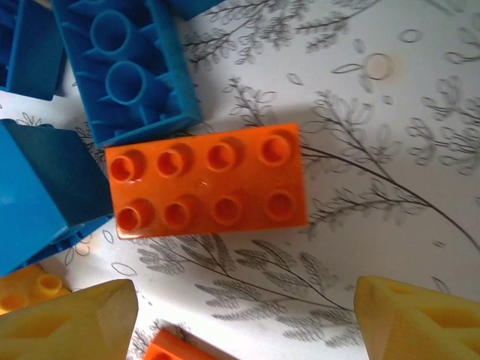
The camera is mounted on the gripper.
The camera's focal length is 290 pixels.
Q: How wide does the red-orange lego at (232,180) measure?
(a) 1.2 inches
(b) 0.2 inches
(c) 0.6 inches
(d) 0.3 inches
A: (a)
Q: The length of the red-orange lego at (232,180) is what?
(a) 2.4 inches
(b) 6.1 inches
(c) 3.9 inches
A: (a)
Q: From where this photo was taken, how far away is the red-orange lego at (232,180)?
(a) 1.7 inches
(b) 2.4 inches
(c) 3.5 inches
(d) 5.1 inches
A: (c)
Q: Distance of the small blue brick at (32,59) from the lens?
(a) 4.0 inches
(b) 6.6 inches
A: (a)
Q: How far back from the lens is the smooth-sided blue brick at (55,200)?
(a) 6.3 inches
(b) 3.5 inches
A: (b)
